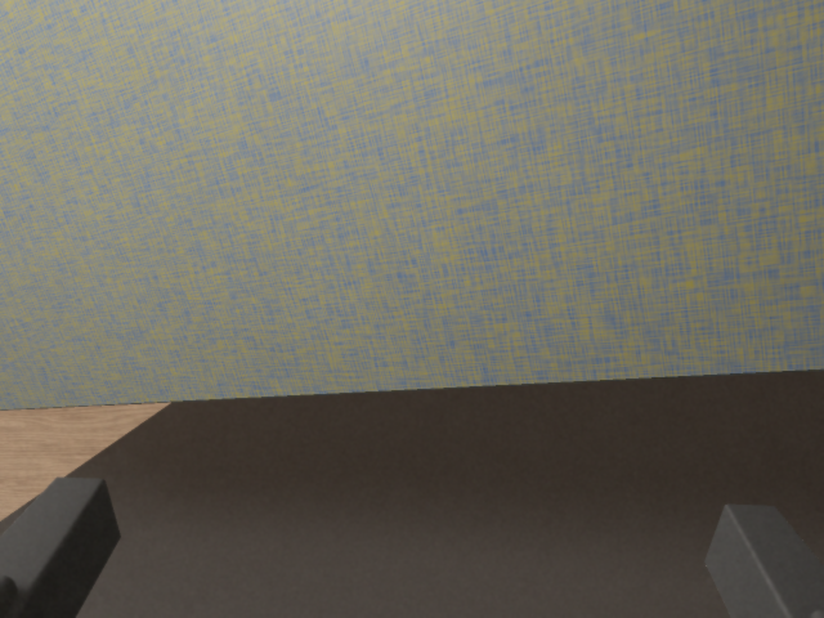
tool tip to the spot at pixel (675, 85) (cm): 22.9
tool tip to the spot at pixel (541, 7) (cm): 23.9
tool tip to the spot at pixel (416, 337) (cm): 24.6
